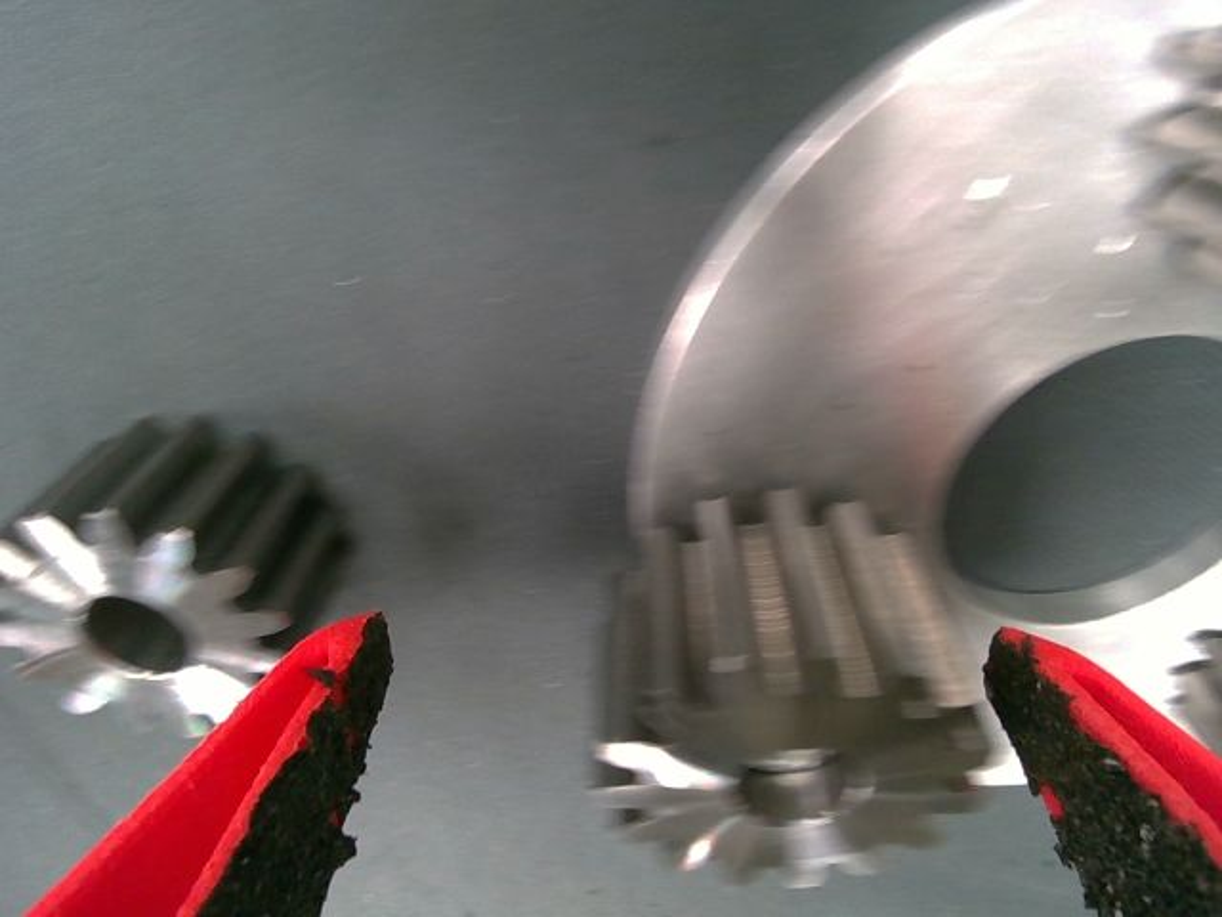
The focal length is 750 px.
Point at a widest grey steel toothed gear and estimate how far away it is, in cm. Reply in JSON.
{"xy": [795, 726], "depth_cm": 8.4}
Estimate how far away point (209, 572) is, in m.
0.09
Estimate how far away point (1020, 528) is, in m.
0.12
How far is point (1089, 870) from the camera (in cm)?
7.6
